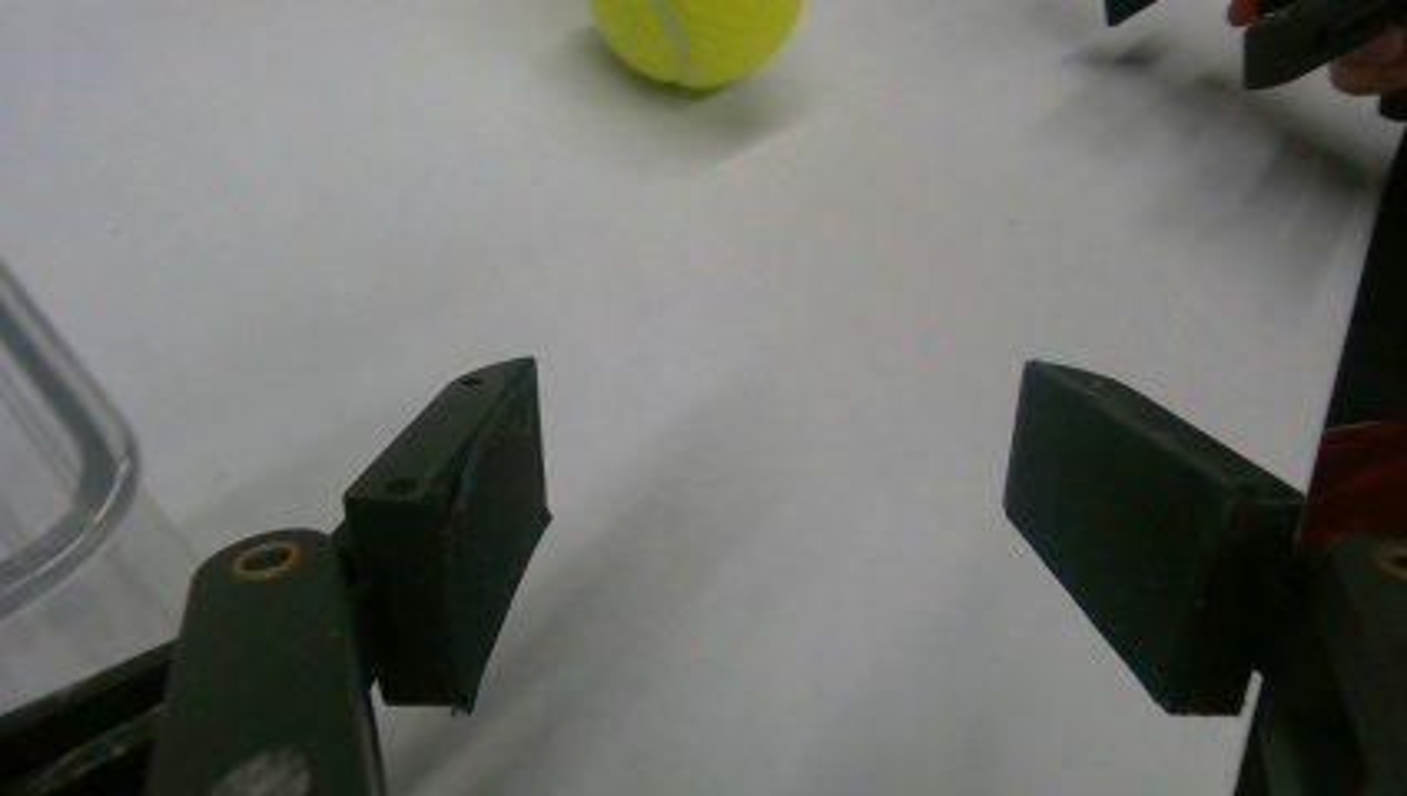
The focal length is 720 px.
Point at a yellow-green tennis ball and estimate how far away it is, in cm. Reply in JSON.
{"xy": [695, 41], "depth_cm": 19.6}
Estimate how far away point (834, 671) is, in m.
0.142
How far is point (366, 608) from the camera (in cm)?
6.7
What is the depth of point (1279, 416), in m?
0.221
